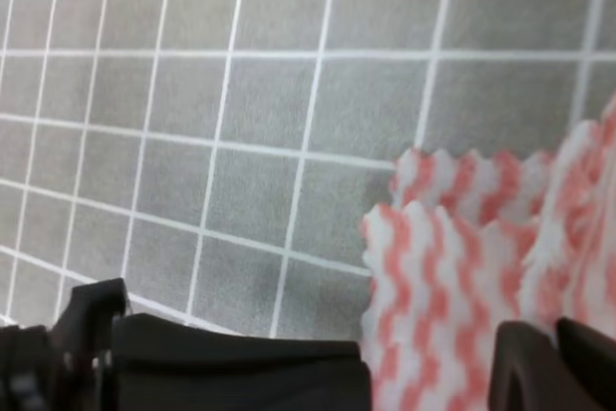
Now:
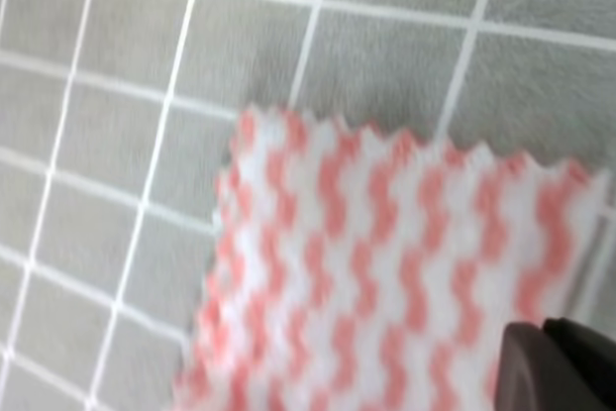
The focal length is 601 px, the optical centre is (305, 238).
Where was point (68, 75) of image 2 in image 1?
[213, 148]
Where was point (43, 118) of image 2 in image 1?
[192, 187]
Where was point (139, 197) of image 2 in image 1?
[282, 246]
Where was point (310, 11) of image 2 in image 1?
[430, 64]
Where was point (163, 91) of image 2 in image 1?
[299, 151]
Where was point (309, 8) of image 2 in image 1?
[429, 62]
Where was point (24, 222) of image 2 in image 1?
[180, 279]
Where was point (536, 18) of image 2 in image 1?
out of view
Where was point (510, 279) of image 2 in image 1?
out of view
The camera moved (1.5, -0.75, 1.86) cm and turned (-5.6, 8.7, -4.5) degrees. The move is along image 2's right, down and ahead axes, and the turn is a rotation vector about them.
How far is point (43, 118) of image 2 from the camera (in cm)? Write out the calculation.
In image 1: (192, 187)
Lens distortion: small
Corrected for the turn = (192, 187) rotated by (5.6, -8.7, 4.5) degrees = (99, 111)
Disparity in x = 99 - 43 = 56 px
Pixels from centre = 99 - 305 = -206 px
Depth = (focal length * move right - pixels from centre * move ahead) / disparity = (601 * 1.5 - (-206) * 1.86) / 56 = (901.5 - (-383.16)) / 56 = 1284.66 / 56 = 22.9 cm
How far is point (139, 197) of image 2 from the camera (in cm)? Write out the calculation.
In image 1: (282, 246)
Lens distortion: small
Corrected for the turn = (282, 246) rotated by (5.6, -8.7, 4.5) degrees = (191, 181)
Disparity in x = 191 - 139 = 52 px
Pixels from centre = 191 - 305 = -114 px
Depth = (focal length * move right - pixels from centre * move ahead) / disparity = (601 * 1.5 - (-114) * 1.86) / 52 = (901.5 - (-212.04)) / 52 = 1113.54 / 52 = 21.4 cm
